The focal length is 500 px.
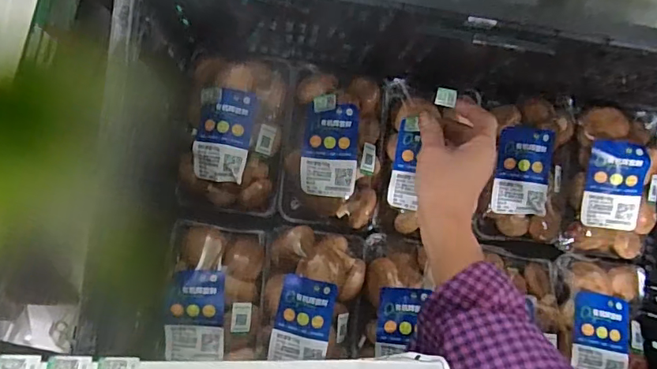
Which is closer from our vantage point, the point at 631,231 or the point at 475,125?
the point at 475,125

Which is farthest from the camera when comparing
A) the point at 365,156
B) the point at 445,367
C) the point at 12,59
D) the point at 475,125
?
the point at 365,156

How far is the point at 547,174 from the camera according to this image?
22.04 inches

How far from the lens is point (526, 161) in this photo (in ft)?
1.807

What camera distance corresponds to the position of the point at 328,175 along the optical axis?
1.730ft

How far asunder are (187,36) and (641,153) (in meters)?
0.517

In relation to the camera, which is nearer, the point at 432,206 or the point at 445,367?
the point at 445,367

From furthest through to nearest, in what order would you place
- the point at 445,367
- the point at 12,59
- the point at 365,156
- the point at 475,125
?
1. the point at 365,156
2. the point at 475,125
3. the point at 12,59
4. the point at 445,367

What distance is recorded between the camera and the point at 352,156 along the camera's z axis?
21.09 inches

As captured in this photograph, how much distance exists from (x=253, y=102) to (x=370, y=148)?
13.6cm

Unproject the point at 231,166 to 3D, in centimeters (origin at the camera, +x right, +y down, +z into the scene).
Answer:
(-9.9, -1.8, 51.0)

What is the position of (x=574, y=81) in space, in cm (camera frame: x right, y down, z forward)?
(29.6, -12.4, 60.1)

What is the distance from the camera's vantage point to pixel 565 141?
24.01 inches

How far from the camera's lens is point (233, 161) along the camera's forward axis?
511 millimetres

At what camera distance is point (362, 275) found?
54.5cm

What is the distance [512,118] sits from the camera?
56.0cm

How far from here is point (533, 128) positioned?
55.3cm

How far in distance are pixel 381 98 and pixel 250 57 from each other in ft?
0.504

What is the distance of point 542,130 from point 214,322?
0.408 m

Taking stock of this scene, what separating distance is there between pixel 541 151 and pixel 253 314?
360 mm

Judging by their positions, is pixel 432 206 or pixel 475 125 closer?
pixel 432 206

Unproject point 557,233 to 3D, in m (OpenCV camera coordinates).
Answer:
(0.271, 0.058, 0.592)

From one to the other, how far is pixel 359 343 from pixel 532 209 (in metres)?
0.246
